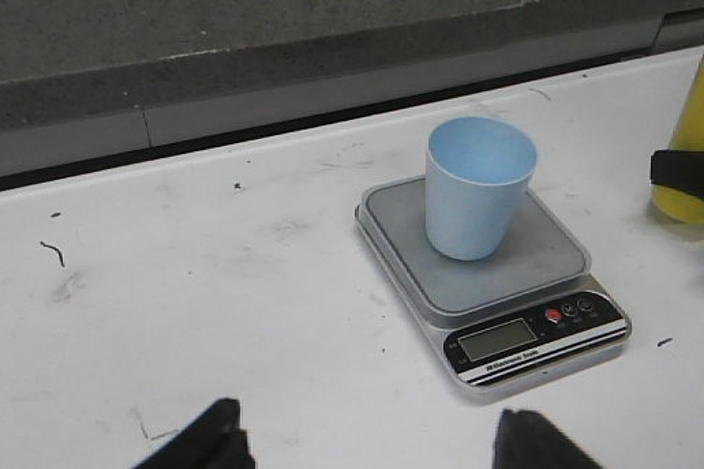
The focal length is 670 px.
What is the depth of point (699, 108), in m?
0.513
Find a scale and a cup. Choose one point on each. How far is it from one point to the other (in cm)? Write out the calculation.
Scale: pixel (516, 319), depth ≈ 48.1 cm
Cup: pixel (480, 157), depth ≈ 48.3 cm
Difference across the image ≈ 12.0 cm
Depth difference = 48.3 - 48.1 = 0.2 cm
Distance = √(difference across the image² + depth difference²) = √(12.0² + 0.2²) = 12.0 cm
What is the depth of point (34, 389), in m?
0.439
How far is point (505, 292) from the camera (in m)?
0.480
